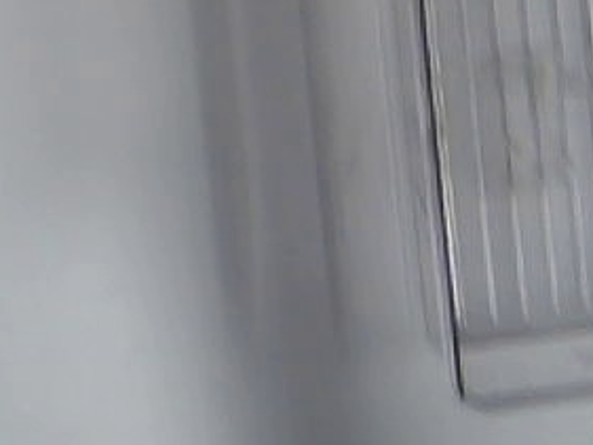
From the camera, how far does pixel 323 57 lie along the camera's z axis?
14.05 inches

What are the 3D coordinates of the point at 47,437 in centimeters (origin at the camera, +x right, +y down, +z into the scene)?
(-8.4, 7.2, 35.8)

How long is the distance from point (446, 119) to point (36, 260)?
14.9cm

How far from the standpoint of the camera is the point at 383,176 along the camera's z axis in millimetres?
364

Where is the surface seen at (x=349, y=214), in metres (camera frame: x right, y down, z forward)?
(0.018, -0.003, 0.364)

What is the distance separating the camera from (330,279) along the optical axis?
0.37m

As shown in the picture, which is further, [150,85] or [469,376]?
[469,376]

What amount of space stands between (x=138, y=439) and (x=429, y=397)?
0.334 ft

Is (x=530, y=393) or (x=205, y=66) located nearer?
(x=205, y=66)

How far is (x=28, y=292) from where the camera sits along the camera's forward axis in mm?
352

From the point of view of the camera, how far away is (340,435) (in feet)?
1.22

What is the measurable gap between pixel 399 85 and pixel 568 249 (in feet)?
0.27

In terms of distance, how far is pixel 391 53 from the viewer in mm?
360

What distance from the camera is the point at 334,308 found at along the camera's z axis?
14.45 inches

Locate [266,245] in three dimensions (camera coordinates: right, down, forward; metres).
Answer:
(-0.010, 0.008, 0.361)

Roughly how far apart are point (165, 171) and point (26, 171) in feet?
0.15

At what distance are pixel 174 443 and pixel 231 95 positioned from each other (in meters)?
0.12

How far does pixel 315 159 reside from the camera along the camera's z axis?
360 mm

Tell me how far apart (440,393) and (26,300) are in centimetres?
14.6

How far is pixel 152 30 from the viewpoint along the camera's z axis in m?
0.35
